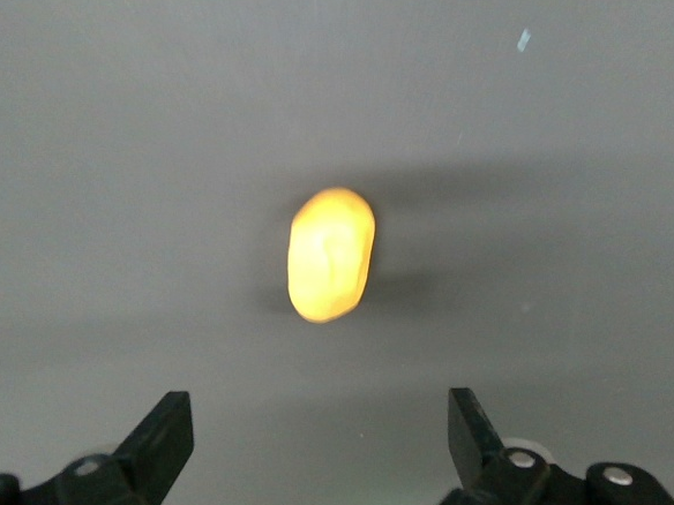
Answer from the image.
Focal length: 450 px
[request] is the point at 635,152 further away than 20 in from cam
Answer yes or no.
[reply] no
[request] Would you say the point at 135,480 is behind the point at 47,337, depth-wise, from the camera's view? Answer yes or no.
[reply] no
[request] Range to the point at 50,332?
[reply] 13.8 in
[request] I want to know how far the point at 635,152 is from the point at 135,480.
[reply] 13.9 in
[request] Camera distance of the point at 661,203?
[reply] 12.7 in
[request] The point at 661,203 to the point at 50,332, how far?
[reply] 18.7 in
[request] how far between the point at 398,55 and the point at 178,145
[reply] 6.2 in
